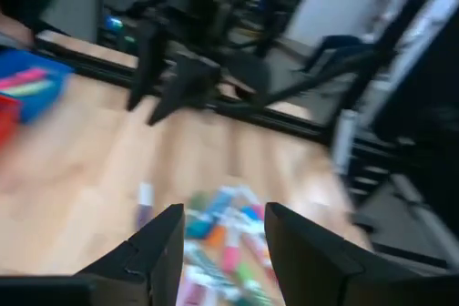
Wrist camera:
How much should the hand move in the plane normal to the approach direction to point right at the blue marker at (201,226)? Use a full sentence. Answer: Aligning the claw with the blue marker at (201,226) in the end effector's frame takes 0.9 cm to the left and 17.2 cm down.
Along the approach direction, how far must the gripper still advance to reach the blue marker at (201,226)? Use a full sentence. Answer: The approach-axis offset between the TCP and the blue marker at (201,226) is 27.7 cm.
